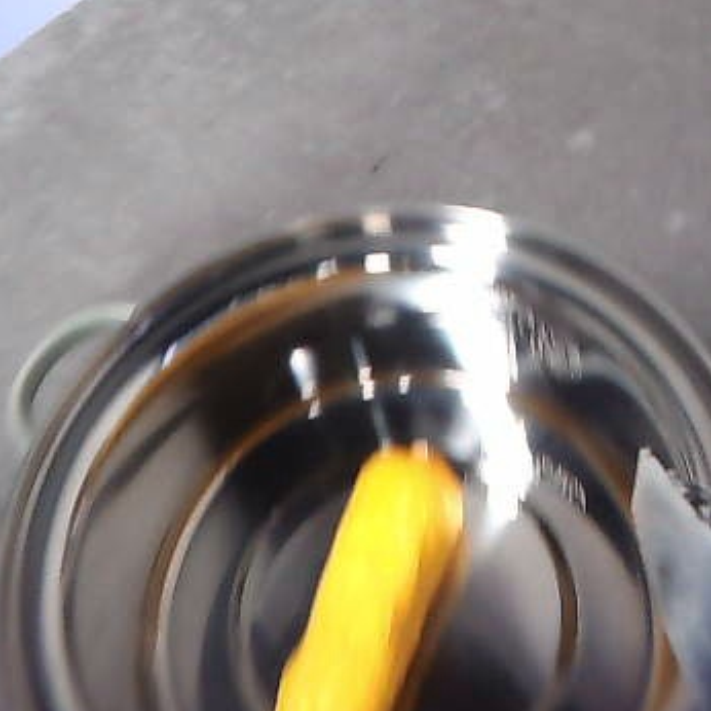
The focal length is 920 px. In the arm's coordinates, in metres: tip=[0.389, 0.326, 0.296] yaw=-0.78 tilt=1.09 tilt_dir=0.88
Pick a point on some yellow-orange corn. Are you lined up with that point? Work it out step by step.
Yellow-orange corn: pixel (370, 617)
Spot straight below the gripper: below the picture
Error right in the picture ~ -0.014 m
Error up in the picture ~ 0.061 m
Picture right, in the arm's axes = (cos(yaw), sin(yaw)) = (cos(-0.78), sin(-0.78)) = (0.711, -0.703)
Picture up, in the arm's axes = (-sin(yaw), cos(yaw)) = (0.703, 0.711)
Move = error right * picture right + error up * picture up = -0.014 * (0.711, -0.703) + 0.061 * (0.703, 0.711) = (0.033, 0.053) m
Target = tip + move = (0.389, 0.326) + (0.033, 0.053) = (0.422, 0.379) m
Length of the move = sqrt(0.033**2 + 0.053**2) = 0.062 m
Lined up (within 0.02 m)? 0.062 >= 0.02, so no
